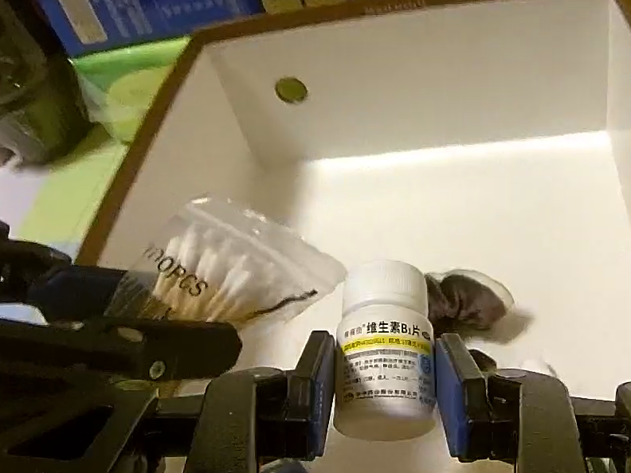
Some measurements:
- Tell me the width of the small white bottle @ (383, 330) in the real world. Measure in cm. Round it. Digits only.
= 2
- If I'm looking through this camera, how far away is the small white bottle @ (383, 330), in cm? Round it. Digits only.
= 12
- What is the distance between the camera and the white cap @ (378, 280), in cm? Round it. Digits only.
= 13
